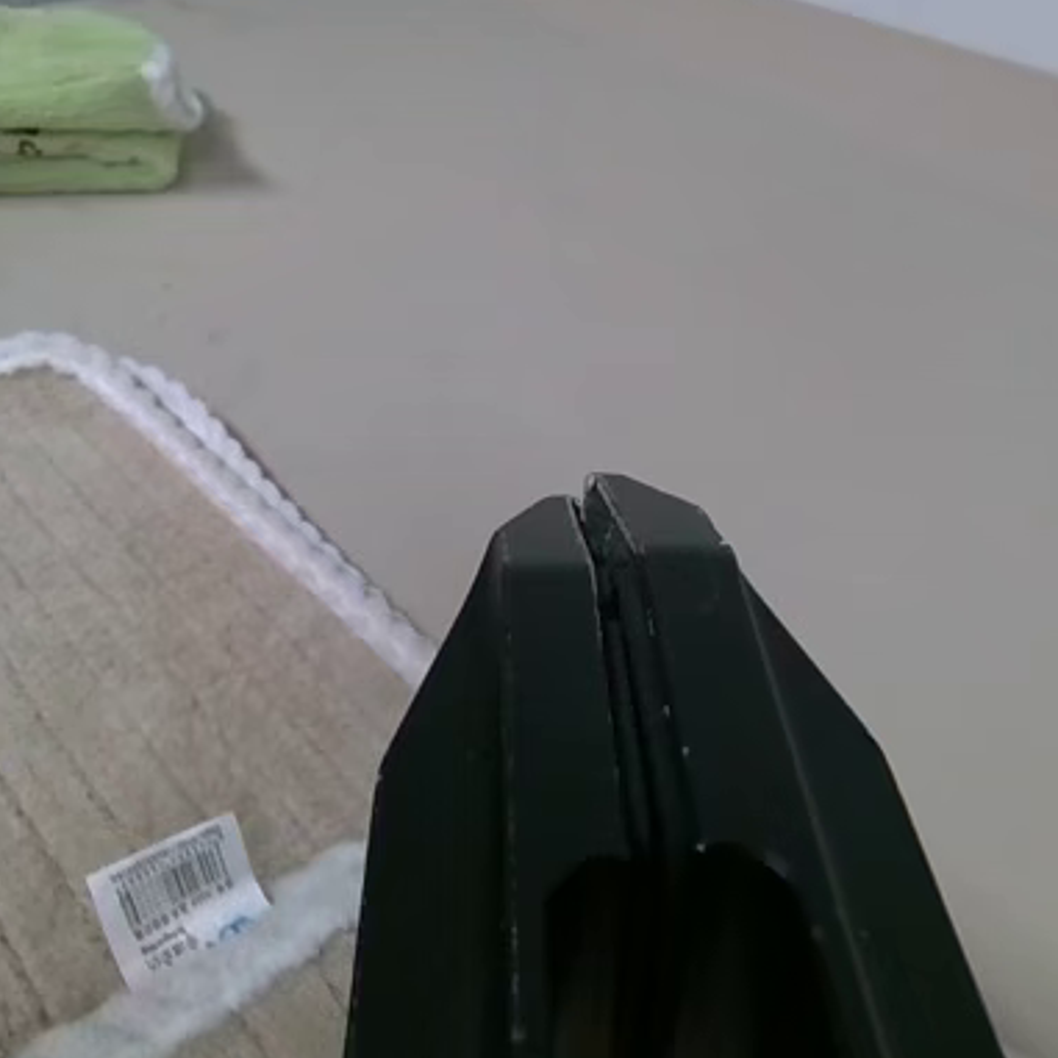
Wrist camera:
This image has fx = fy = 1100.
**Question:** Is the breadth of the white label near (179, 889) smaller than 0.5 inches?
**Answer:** no

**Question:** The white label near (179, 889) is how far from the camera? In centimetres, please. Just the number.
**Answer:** 18.3

